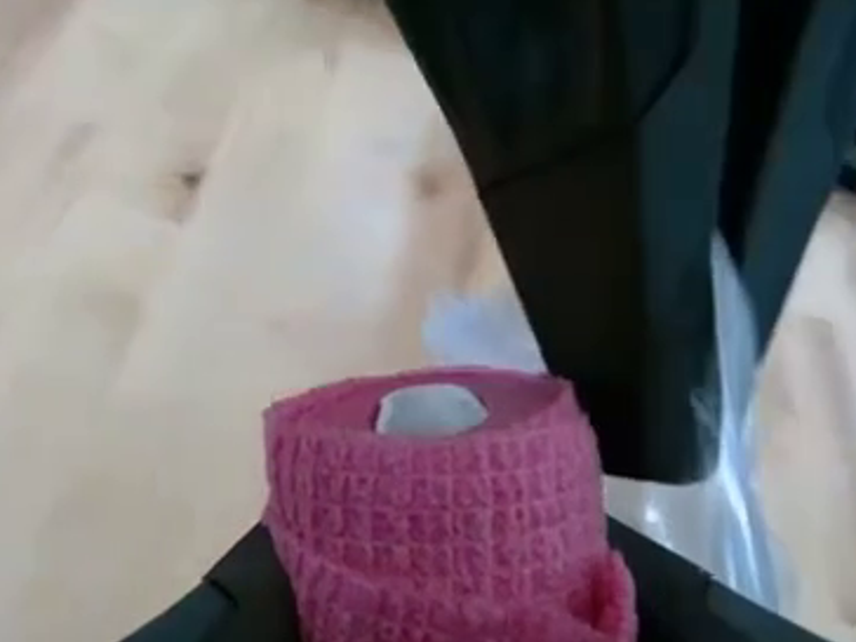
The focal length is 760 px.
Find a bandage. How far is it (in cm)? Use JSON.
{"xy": [440, 532], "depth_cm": 6.8}
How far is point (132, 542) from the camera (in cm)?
23.4
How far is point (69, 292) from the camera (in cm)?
27.2
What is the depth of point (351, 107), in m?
0.374
